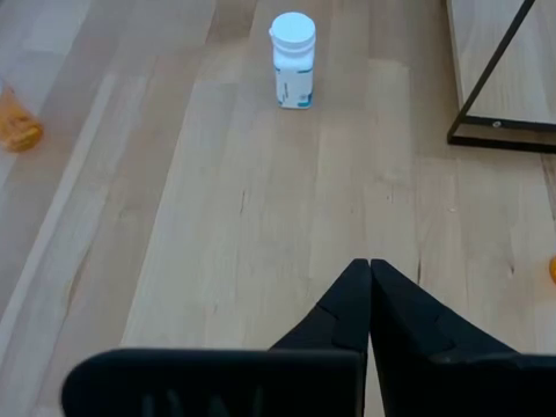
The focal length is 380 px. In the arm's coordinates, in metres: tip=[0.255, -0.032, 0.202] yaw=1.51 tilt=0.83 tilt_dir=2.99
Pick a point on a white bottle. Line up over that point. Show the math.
White bottle: at (293, 60)
Spot straight below the gripper: (322, 360)
Offset right in the image ≈ -0.036 m
Offset up in the image ≈ 0.247 m
Image right, in the arm's axes = (cos(yaw), sin(yaw)) = (cos(1.51), sin(1.51)) = (0.061, 0.998)
Image up, in the arm's axes = (-sin(yaw), cos(yaw)) = (-0.998, 0.061)
Move = offset right × image right + offset up × image up = -0.036 × (0.061, 0.998) + 0.247 × (-0.998, 0.061) = (-0.249, -0.021) m
Target = tip + move = (0.255, -0.032) + (-0.249, -0.021) = (0.006, -0.053) m
Distance to move = √((-0.249)² + (-0.021)²) = 0.250 m
Lined up before the move (within 0.02 m)? 0.250 ≥ 0.02, so no
